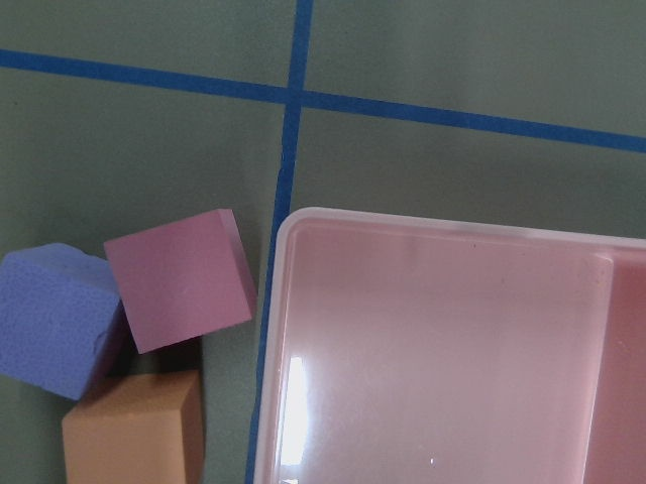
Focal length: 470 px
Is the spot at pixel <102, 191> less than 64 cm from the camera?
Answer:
Yes
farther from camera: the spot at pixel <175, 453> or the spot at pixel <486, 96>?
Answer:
spot at pixel <486, 96>
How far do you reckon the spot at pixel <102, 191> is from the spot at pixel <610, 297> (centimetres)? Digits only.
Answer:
34.0
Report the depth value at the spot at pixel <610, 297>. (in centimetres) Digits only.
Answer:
31.7
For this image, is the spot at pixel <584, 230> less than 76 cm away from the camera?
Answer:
Yes
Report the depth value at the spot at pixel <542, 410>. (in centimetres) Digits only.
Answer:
32.2
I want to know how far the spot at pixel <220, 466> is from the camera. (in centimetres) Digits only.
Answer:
30.6
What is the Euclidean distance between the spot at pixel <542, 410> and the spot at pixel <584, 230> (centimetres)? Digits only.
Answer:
12.8
